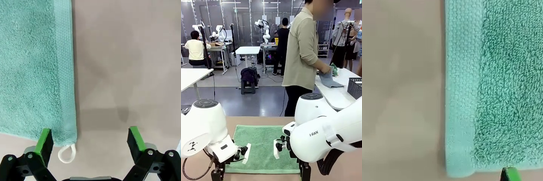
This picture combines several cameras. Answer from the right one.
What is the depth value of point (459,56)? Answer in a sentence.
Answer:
It's about 14.8 centimetres away.
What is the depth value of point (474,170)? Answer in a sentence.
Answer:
It's about 17.5 centimetres away.
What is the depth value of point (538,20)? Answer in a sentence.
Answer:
It's about 14.7 centimetres away.
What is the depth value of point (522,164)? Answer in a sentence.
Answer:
It's about 17.8 centimetres away.
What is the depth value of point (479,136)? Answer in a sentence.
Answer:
It's about 16.6 centimetres away.
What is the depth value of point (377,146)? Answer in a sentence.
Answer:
It's about 16.1 centimetres away.
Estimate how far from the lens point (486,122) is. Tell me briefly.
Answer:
Close to 16.3 centimetres.
